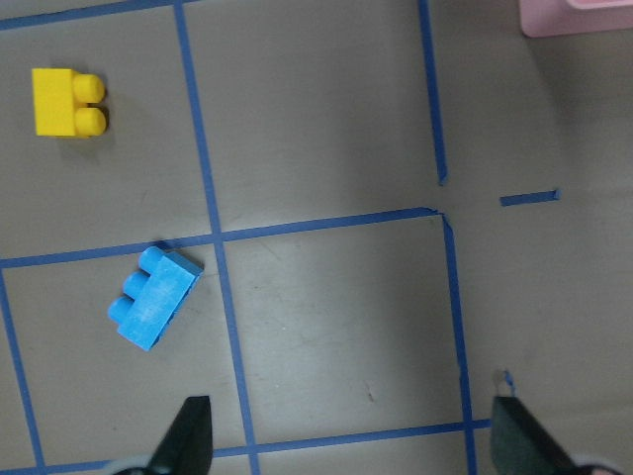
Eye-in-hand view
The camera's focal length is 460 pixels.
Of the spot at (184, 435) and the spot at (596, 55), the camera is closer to the spot at (184, 435).
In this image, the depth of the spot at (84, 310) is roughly 0.492 metres.
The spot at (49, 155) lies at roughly 0.472 metres from the camera.
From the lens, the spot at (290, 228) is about 0.479 metres away.
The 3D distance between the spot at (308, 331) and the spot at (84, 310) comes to 0.241 metres.
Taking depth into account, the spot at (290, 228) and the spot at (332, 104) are 0.133 metres apart.
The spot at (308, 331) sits 0.492 metres from the camera.
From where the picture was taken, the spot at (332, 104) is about 0.463 metres away.
